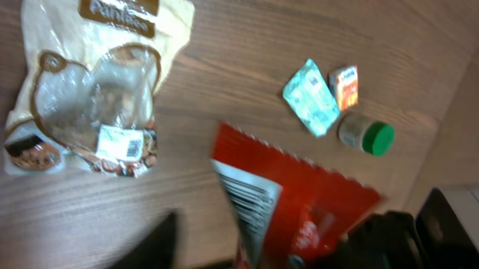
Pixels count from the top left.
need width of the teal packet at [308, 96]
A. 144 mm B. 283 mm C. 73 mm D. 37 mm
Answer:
C
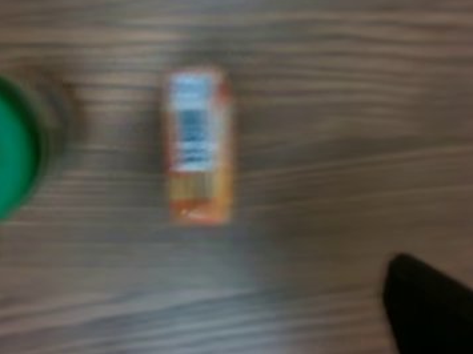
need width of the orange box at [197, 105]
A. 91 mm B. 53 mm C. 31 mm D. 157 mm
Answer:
C
